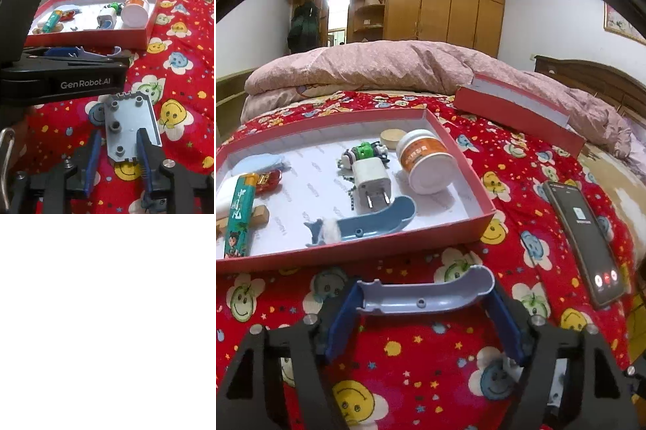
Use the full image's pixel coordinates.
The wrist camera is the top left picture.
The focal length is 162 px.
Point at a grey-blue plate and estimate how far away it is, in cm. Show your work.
Position in the image: (130, 125)
Opposite edges: (105, 129), (156, 123)
Span in the image = √((156 - 105)² + (129 - 123)²) = 51 px
Actual span ≈ 4.5 cm
Distance = focal length · actual span / span in the image = 162 · 4.5 / 51 = 14.3 cm
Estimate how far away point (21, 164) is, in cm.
13.4
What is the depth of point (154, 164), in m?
0.081
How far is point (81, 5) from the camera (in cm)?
34.3
